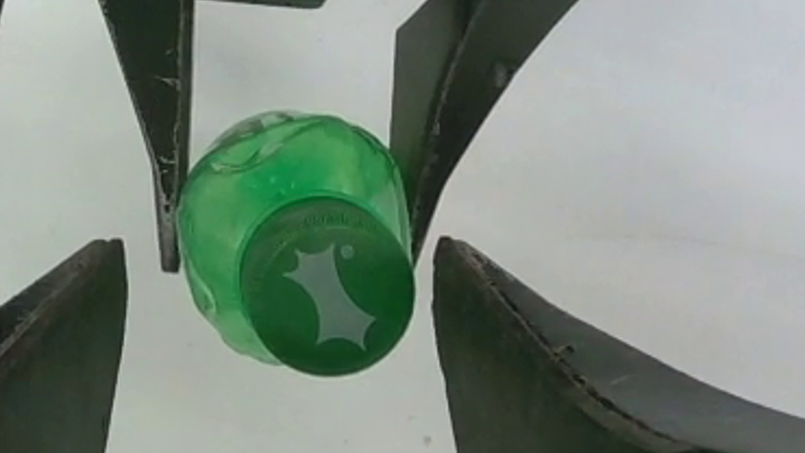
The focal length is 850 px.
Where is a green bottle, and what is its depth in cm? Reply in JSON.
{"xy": [290, 210], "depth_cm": 15.4}
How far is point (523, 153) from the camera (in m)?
0.53
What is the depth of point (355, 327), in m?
0.15
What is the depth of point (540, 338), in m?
0.10
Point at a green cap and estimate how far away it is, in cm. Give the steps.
Position in the image: (325, 273)
Opposite edges: (262, 223), (388, 349)
Size in pixels = sqrt((388 - 262)**2 + (349 - 223)**2) = 178 px
Physical size ~ 3.1 cm
Depth = focal length * physical size / size in pixels = 850 * 3.1 / 178 = 14.8 cm
